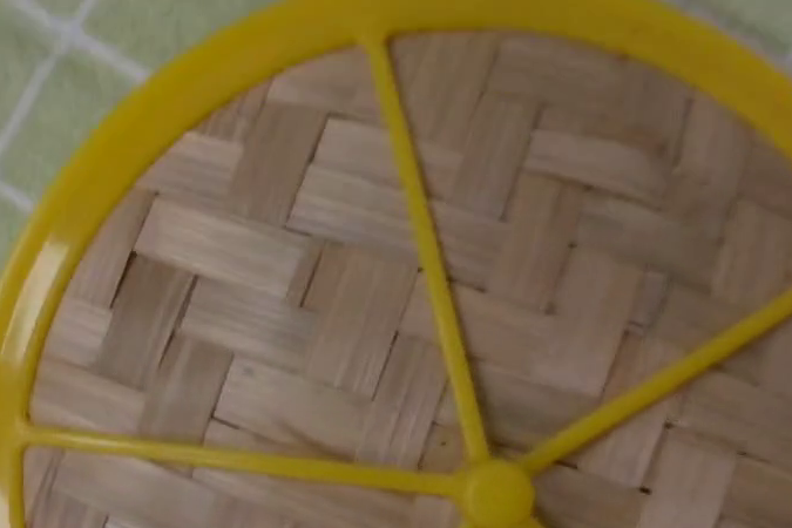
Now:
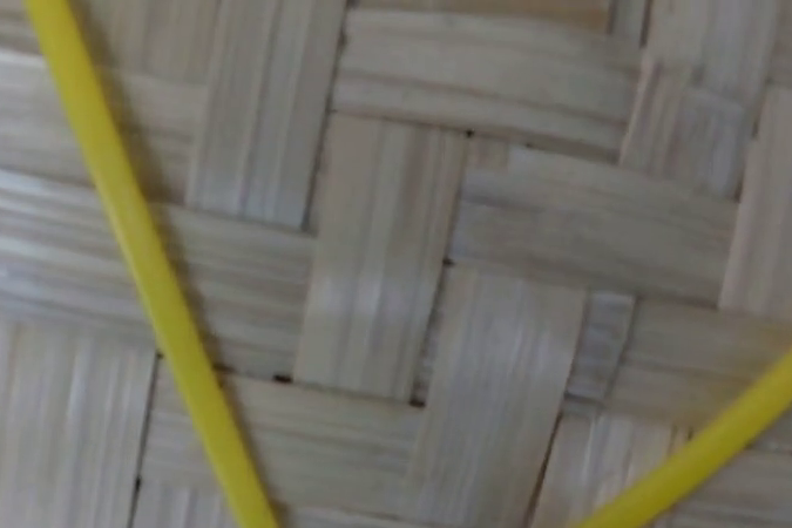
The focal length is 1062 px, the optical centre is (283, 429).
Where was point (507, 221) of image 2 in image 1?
[604, 232]
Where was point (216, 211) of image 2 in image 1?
[459, 206]
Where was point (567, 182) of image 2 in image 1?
[635, 218]
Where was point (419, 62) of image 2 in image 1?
[570, 151]
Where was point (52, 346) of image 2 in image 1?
[364, 260]
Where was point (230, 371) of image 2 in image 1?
[455, 282]
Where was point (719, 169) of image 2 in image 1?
[711, 225]
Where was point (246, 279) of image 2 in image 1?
[469, 241]
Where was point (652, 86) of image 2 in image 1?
[680, 182]
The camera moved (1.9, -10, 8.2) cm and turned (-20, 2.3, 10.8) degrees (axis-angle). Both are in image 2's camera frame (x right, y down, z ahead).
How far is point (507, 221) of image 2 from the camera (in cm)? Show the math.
In image 1: (604, 232)
Lens distortion: small
With the camera's turn undone = (604, 232) rotated by (20, -2.3, -10.8) degrees = (516, -255)
Parallax in y = -255 − 221 = -476 px
Pixels from centre = -255 − 429 = -684 px
Depth = (focal length × move down − pixels from centre × move ahead) / parallax = (1062 × (-10) − (-684) × 8.2) / (-476) = (-10620 − (-5608.8)) / (-476) = -5011.2 / (-476) = 10.5 cm
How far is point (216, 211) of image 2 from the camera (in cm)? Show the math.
In image 1: (459, 206)
Lens distortion: small
With the camera's turn undone = (459, 206) rotated by (20, -2.3, -10.8) degrees = (349, -258)
Parallax in y = -258 − 211 = -469 px
Pixels from centre = -258 − 429 = -687 px
Depth = (focal length × move down − pixels from centre × move ahead) / parallax = (1062 × (-10) − (-687) × 8.2) / (-469) = (-10620 − (-5633.4)) / (-469) = -4986.6 / (-469) = 10.6 cm
